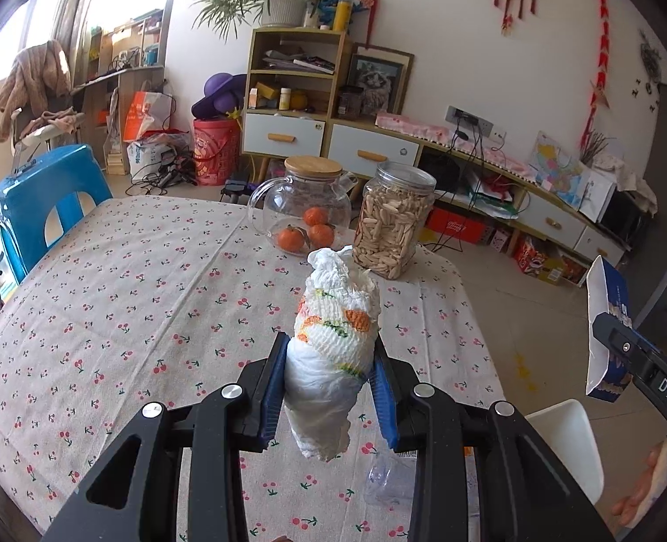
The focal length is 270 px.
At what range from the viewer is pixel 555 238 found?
105.7cm

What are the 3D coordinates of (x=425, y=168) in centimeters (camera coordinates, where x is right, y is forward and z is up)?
(40.1, 107.2, 44.2)

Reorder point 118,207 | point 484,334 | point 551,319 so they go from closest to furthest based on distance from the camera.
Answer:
point 118,207 < point 484,334 < point 551,319

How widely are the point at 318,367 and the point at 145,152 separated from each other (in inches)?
67.06

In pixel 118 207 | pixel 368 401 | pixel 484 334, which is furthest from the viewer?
pixel 484 334

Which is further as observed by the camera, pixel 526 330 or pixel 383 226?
pixel 526 330

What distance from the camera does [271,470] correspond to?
176 millimetres

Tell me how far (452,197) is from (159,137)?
1590 millimetres

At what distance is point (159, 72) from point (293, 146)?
1.206 m

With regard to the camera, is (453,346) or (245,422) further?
(453,346)

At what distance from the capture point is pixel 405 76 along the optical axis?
1029mm

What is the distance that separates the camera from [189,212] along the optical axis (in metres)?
0.441

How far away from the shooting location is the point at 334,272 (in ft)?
0.340

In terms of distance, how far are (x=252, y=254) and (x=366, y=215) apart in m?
0.173

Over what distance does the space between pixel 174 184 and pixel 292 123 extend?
73.0 centimetres

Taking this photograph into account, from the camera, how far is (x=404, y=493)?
0.558 feet

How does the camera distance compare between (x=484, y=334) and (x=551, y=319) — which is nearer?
(x=484, y=334)

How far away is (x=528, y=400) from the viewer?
0.582 meters

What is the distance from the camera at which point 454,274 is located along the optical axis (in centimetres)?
44.7

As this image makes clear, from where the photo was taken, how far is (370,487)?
0.174 metres

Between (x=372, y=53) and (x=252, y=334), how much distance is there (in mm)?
1356

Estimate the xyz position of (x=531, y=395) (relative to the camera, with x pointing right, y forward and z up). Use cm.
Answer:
(60.1, 59.6, -37.2)

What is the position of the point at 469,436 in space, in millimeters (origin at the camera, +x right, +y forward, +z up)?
(39, 60, -47)
